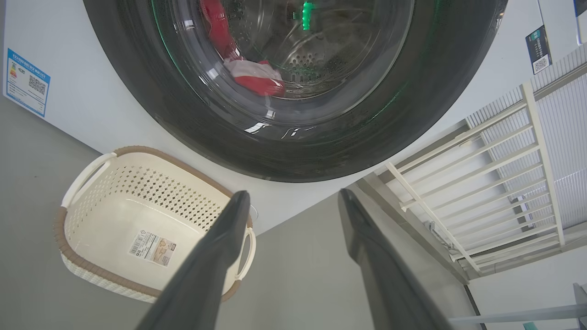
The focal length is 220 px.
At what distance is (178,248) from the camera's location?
48.3 centimetres

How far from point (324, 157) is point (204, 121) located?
0.22 meters

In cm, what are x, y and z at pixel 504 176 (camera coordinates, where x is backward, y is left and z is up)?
(-140.7, -137.9, -0.5)

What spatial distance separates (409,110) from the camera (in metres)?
0.33

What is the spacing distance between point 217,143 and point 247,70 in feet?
0.45

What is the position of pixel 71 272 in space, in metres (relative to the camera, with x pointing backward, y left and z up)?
(-0.331, 0.350, -0.152)

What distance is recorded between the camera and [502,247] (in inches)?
67.81

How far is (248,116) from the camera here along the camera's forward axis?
39.8 centimetres

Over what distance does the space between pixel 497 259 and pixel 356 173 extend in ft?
7.28

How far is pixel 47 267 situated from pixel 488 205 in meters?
2.17

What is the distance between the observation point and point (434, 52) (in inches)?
10.88

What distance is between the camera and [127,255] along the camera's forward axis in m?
0.41

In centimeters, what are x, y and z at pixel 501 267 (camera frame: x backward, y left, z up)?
(-176.4, -172.1, -76.1)

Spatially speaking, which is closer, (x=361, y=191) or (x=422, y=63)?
(x=422, y=63)

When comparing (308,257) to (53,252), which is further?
(308,257)

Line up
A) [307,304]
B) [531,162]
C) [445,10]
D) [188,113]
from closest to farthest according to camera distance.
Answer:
[445,10], [188,113], [307,304], [531,162]

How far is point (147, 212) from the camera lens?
1.540 feet

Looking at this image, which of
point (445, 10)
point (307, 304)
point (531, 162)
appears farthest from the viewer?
point (531, 162)

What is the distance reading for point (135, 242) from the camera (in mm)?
426

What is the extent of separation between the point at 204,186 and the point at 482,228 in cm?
204.5

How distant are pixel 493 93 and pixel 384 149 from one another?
0.16 m

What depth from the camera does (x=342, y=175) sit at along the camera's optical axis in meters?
0.38

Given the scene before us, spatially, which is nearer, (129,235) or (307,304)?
(129,235)
